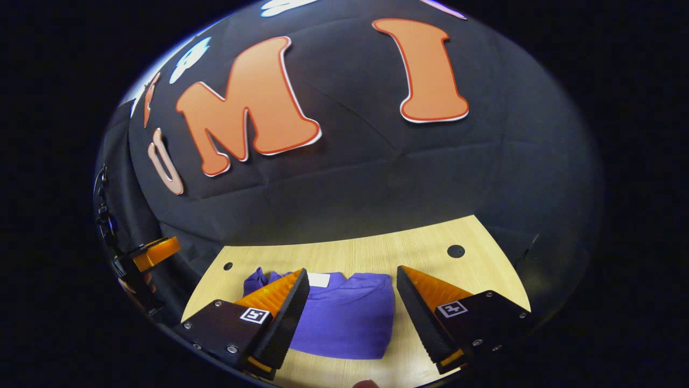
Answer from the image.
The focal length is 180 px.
Prompt: The spot at (266, 252) — depth? Roughly is fine. Write numbers in words.
Response: Sixty-one centimetres

Prompt: Pick the nearer of the spot at (480, 186) and the spot at (241, 118).
Response: The spot at (241, 118)

Prompt: What's the depth of the spot at (387, 323) in this frame? Roughly is fine. Write numbers in words.
Response: Twenty-seven centimetres

Prompt: What depth does the camera see the spot at (359, 196) at? Roughly is fine. Write numbers in words.
Response: Forty-three centimetres

Prompt: what is distance of the spot at (286, 208) to the camera
Roughly is fine. Write numbers in words.
Response: Forty-six centimetres

